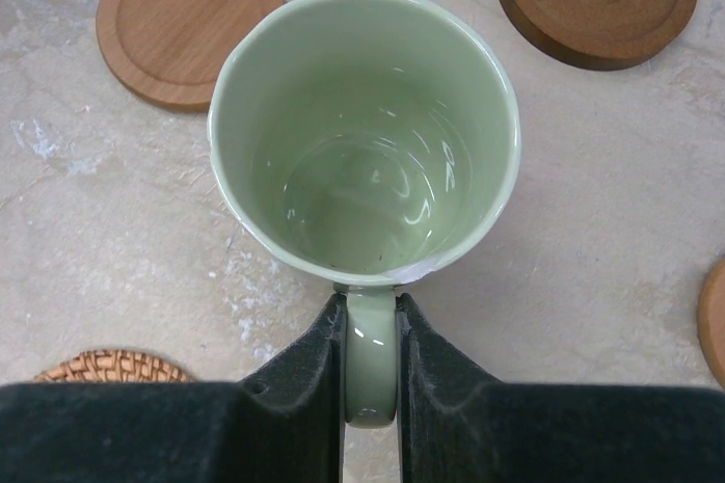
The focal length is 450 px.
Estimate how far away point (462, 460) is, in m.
0.04
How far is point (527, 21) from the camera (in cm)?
23.0
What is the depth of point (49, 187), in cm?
20.0
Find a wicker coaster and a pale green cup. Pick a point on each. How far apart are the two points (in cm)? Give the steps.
Wicker coaster: pixel (100, 366), depth ~ 18.4 cm
Pale green cup: pixel (366, 129), depth ~ 17.6 cm
Difference across the image ~ 14.5 cm
Depth difference = 18.4 - 17.6 = 0.8 cm
Straight-line distance = sqrt(difference across the image**2 + depth difference**2) = sqrt(14.5**2 + 0.8**2) = 14.5 cm
